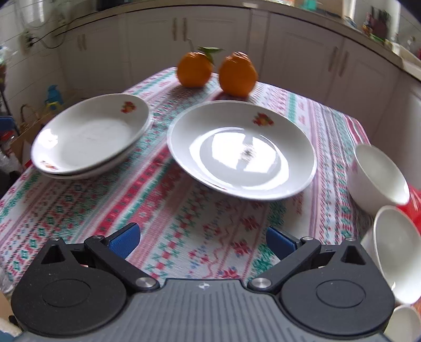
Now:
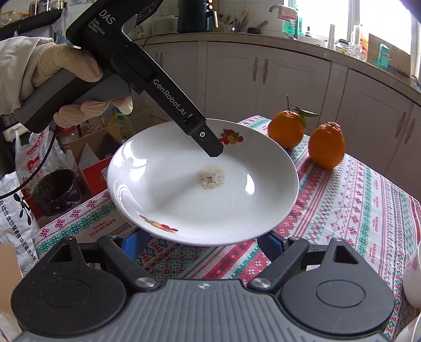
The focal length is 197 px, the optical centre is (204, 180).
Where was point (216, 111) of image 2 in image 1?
[143, 77]
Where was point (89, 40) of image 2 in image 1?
out of view
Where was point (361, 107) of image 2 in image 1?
[287, 47]
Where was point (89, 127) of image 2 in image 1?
[25, 125]
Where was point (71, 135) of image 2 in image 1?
[11, 138]
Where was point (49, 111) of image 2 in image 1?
out of view
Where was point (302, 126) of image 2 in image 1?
[209, 63]
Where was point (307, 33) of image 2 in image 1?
out of view
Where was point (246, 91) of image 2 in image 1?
[169, 51]
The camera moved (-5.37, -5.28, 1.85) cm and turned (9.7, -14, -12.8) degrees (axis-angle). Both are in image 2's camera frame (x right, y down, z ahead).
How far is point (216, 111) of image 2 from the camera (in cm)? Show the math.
Same point in image 1: (143, 77)
Lens distortion: too large to triangulate
Depth by eye ≈ 124.5 cm
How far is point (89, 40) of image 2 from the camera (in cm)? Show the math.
Same point in image 1: out of view, so can't triangulate
Depth by eye ≈ 10.3 cm
